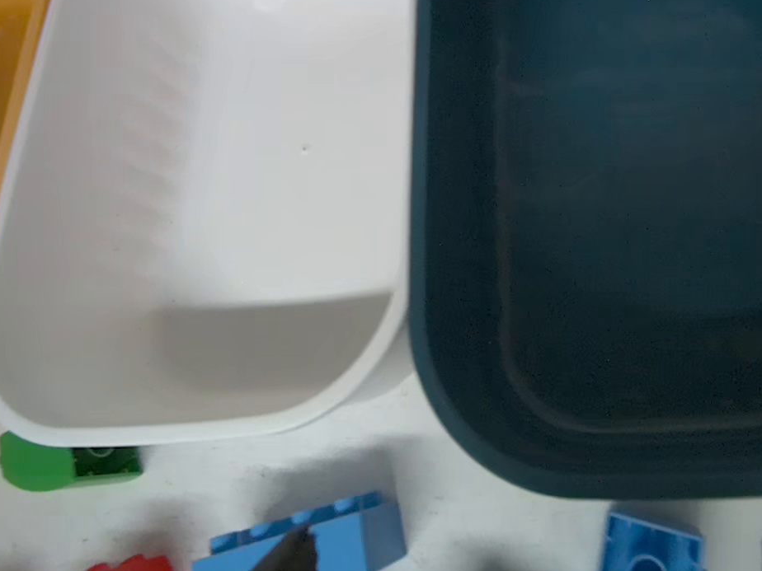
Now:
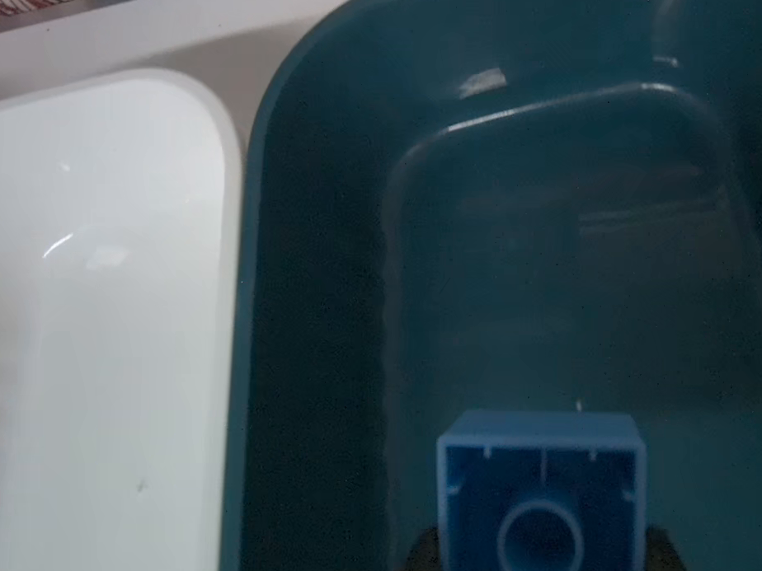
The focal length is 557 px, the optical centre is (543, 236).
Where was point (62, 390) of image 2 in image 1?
[241, 82]
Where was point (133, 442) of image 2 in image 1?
[303, 116]
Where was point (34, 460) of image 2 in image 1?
[220, 130]
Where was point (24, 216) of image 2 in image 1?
out of view
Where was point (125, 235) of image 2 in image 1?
out of view
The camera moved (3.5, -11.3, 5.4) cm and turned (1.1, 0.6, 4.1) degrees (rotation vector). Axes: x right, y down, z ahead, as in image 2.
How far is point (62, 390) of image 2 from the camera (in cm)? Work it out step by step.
Match in image 1: (241, 82)
Lens distortion: small, but non-square pixels can throw off triangulation
Estimated depth ~ 22.1 cm
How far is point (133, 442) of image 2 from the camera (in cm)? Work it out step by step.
Match in image 1: (303, 116)
Lens distortion: small, but non-square pixels can throw off triangulation
Estimated depth ~ 21.0 cm
